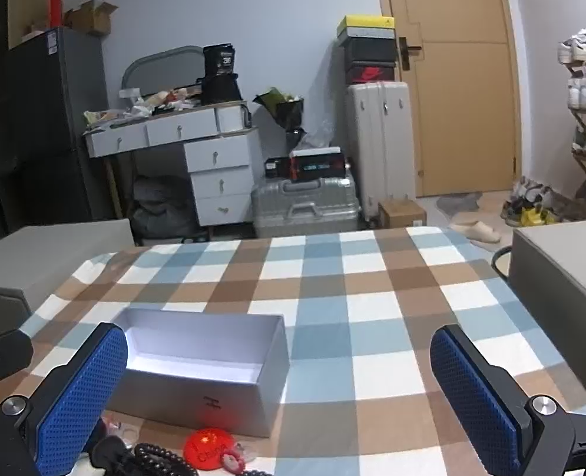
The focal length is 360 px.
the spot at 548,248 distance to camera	40 cm
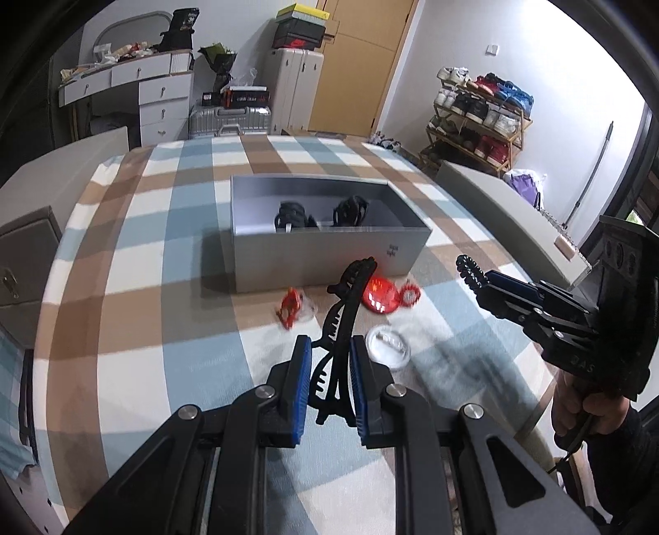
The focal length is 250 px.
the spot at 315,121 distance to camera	199 cm
